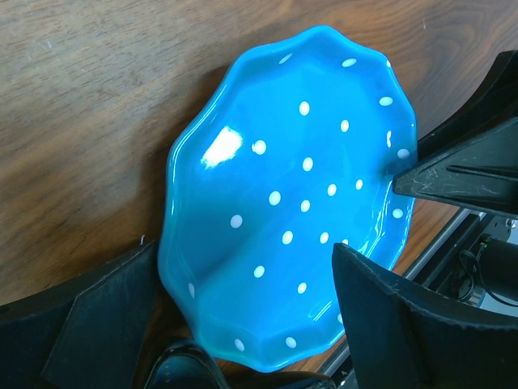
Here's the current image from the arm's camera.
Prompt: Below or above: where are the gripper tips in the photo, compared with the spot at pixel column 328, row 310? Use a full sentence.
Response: In the photo, the gripper tips are above the spot at pixel column 328, row 310.

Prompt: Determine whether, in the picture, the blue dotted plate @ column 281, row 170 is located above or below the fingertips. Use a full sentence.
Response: The blue dotted plate @ column 281, row 170 appears above the fingertips in the picture.

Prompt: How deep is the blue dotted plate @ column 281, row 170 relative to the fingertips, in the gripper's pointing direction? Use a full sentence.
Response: The forward offset of the blue dotted plate from the gripper's fingertips along the gripper's axis is 5.0 centimeters.

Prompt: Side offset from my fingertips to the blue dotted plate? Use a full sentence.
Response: Lining my fingers up with the blue dotted plate takes a sideways move of 1.8 centimeters right.

